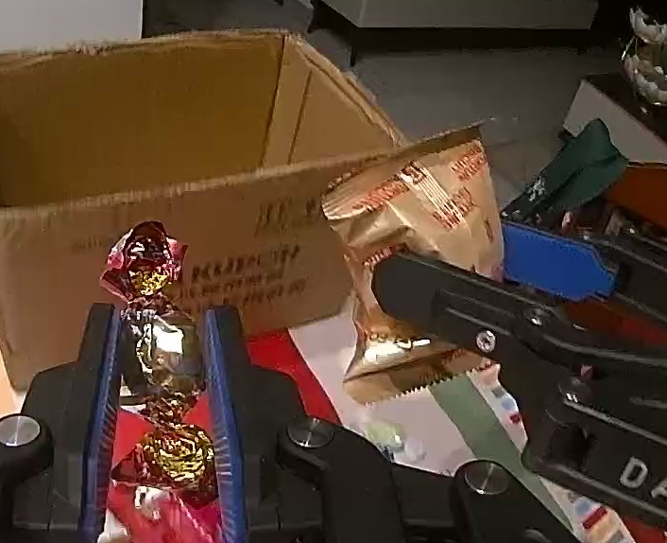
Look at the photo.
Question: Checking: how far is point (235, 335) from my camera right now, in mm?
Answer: 111 mm.

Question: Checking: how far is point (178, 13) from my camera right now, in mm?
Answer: 2439 mm.

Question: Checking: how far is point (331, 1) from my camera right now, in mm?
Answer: 2369 mm.

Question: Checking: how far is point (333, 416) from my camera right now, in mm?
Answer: 367 mm.

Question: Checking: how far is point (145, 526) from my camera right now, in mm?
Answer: 285 mm.

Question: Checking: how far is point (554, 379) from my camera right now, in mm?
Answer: 113 mm.

